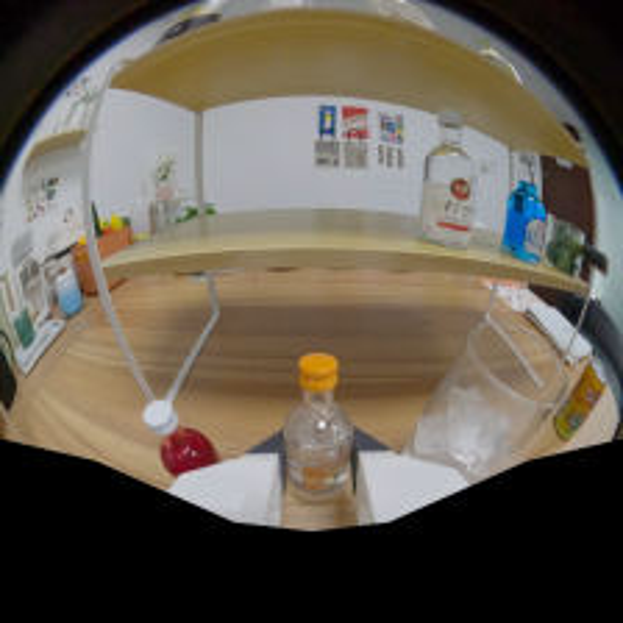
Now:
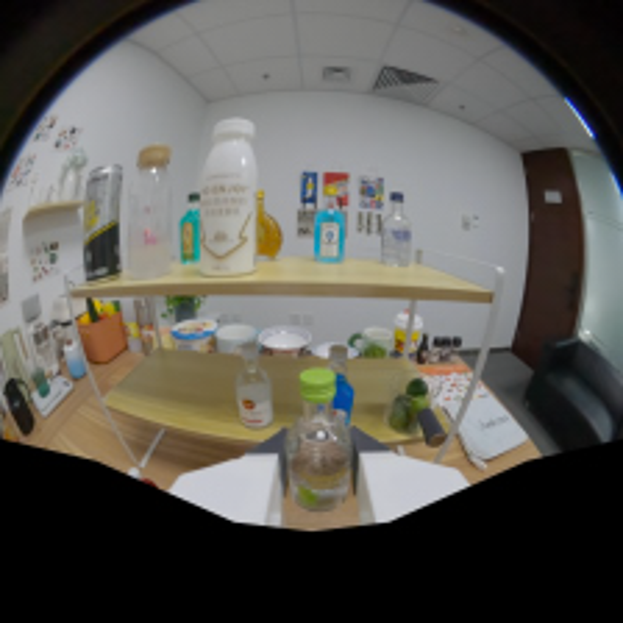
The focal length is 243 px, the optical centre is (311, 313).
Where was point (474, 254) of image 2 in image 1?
[492, 198]
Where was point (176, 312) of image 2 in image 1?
hidden
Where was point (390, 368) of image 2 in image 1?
hidden
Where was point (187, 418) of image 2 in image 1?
[317, 239]
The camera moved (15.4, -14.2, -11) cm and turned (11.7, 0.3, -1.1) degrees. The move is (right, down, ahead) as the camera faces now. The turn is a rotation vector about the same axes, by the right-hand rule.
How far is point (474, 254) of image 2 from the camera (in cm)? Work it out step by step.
Same point in image 1: (492, 198)
Lens distortion: too large to triangulate
Estimated depth ≈ 192.4 cm
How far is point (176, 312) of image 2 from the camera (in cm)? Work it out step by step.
Same point in image 1: hidden, so can't triangulate
Estimated depth ≈ 132.4 cm
